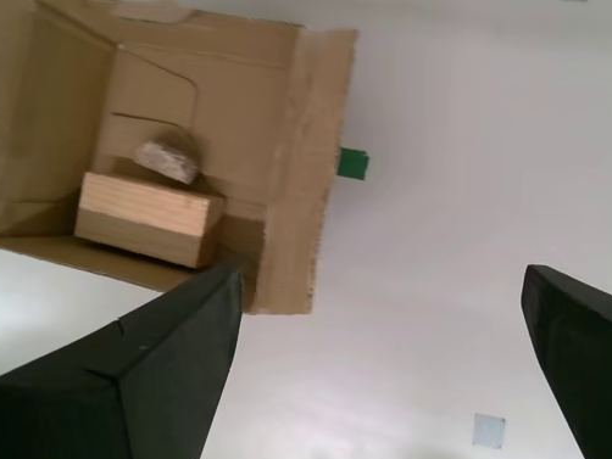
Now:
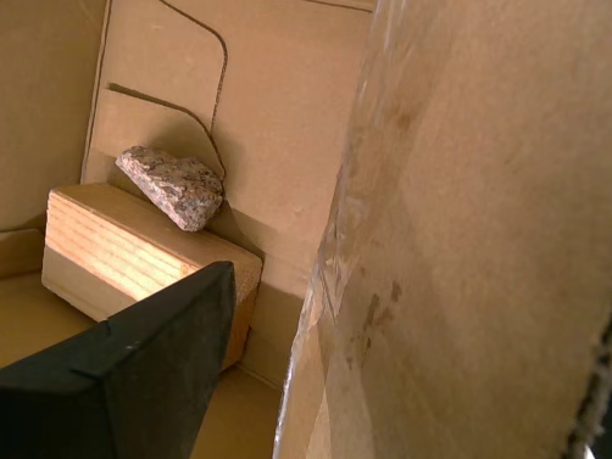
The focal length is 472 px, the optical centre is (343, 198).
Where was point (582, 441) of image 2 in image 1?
on the gripper
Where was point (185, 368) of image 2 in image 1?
on the gripper
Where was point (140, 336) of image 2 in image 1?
on the gripper
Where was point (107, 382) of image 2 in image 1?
on the gripper
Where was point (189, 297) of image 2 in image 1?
on the gripper
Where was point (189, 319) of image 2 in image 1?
on the gripper
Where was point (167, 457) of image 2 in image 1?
on the gripper
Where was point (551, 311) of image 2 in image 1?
on the gripper
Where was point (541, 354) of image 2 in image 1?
on the gripper
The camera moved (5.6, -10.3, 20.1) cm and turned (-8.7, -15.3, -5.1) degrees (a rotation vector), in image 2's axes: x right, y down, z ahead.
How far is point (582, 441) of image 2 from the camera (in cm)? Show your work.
Same point in image 1: it moves with the camera, so can't triangulate
Depth by eye ≈ 3.6 cm
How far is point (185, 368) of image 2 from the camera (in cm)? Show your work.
Same point in image 1: it moves with the camera, so can't triangulate
Depth by eye ≈ 7.9 cm
